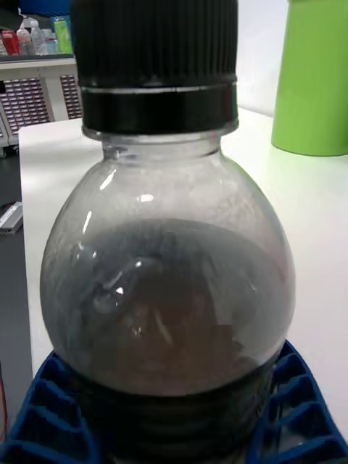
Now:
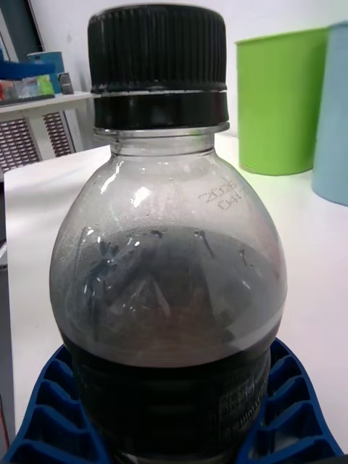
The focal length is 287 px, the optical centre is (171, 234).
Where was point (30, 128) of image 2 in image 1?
[45, 87]
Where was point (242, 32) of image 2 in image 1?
out of view
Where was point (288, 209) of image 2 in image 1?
[326, 193]
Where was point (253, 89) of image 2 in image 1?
[301, 57]
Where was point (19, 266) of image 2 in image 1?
[35, 223]
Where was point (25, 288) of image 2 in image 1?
[41, 247]
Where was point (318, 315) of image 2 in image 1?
out of view
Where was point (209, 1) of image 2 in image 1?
out of view
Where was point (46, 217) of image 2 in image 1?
[64, 176]
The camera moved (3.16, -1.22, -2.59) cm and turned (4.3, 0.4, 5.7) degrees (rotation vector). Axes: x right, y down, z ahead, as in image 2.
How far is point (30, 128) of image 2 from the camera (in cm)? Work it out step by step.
Match in image 1: (45, 87)
Lens distortion: small
Without the rotation = (45, 87) rotated by (-4.3, -0.4, -5.7) degrees = (34, 126)
Shift in x = 34 - 30 = 4 px, too small to triangulate
Depth by eye ≈ 153.7 cm
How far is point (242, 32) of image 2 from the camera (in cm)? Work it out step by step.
Match in image 1: out of view, so can't triangulate
Depth by eye ≈ 65.2 cm
